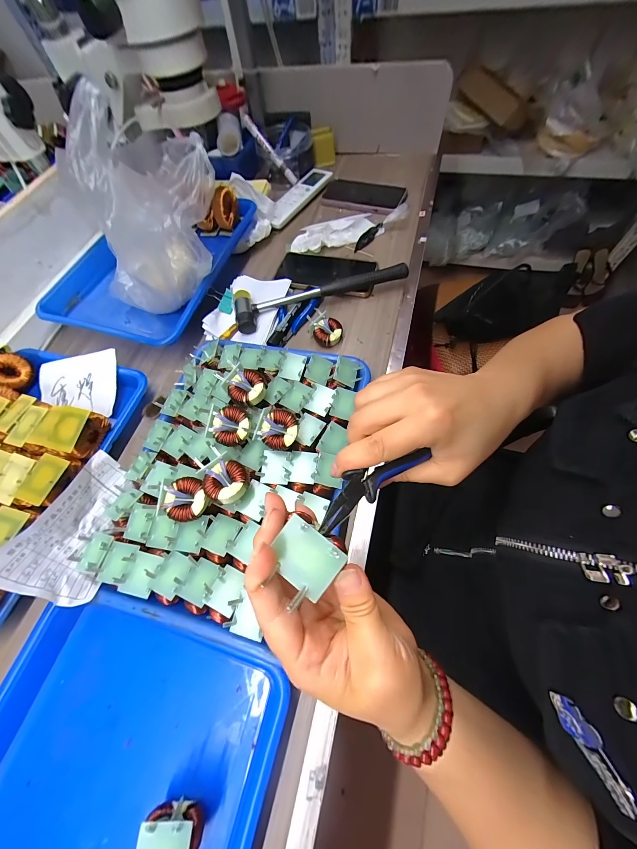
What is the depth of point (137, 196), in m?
0.30
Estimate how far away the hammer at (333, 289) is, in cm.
45.0
